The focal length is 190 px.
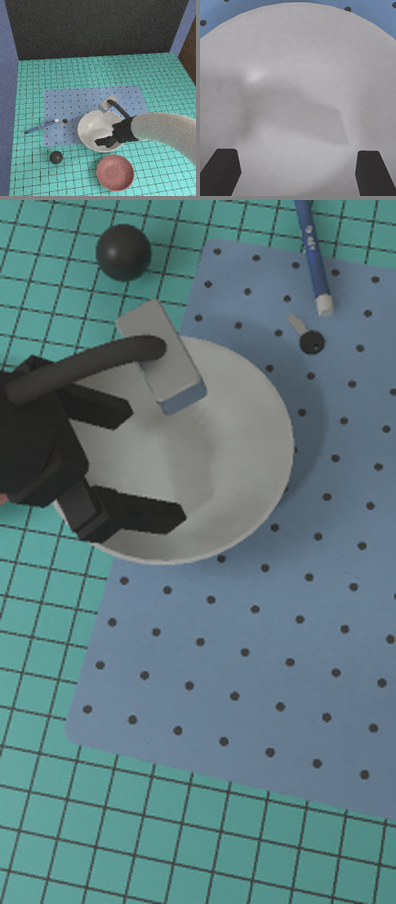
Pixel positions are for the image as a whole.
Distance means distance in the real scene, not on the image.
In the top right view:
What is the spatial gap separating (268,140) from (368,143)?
0.077 m

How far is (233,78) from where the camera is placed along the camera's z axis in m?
0.151

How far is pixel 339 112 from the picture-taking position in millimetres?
155

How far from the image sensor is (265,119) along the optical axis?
158 mm

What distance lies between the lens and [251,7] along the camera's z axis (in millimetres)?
179

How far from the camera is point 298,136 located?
0.154m

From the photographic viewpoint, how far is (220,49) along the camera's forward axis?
136 millimetres

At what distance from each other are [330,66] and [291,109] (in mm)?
46

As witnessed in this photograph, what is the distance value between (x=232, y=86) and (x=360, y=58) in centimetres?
9.9

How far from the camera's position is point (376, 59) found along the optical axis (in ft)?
0.436

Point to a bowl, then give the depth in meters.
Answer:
(303, 107), 0.158 meters

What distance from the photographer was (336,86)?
0.156 metres

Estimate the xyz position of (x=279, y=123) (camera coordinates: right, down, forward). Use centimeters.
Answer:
(-1.4, 2.1, 15.7)

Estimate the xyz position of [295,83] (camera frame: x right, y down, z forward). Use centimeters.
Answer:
(-0.2, -1.2, 16.1)

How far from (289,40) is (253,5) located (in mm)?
63
